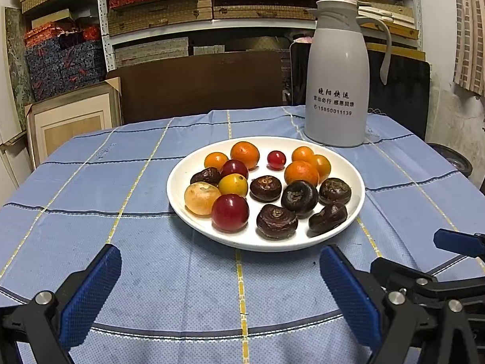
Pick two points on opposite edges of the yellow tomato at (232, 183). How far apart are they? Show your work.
Physical size ≈ 3.5 cm
Endpoints: (219, 182), (248, 186)
Size in the image = √((248 − 219)² + (186 − 182)²) = 29 px
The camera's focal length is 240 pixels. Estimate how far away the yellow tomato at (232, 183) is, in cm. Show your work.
Distance = focal length × physical size ÷ size in the image = 240 × 3.5 ÷ 29 = 29.0 cm
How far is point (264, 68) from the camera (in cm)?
112.0
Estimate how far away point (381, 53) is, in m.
0.994
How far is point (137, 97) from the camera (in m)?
1.131
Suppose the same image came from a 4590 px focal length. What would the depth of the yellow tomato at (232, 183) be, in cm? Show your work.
Distance = focal length × physical size ÷ size in the image = 4590 × 3.5 ÷ 29 = 554.0 cm
